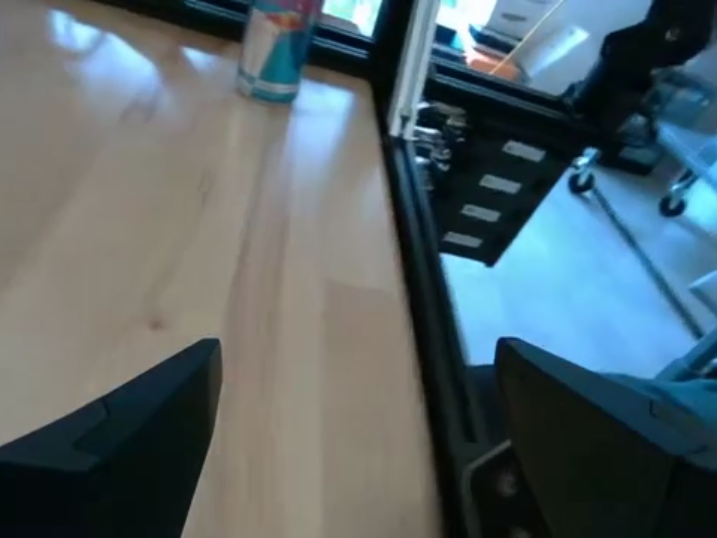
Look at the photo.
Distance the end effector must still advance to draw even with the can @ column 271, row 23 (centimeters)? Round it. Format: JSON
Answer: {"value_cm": 29}
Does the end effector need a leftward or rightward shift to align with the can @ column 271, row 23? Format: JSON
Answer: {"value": "left"}
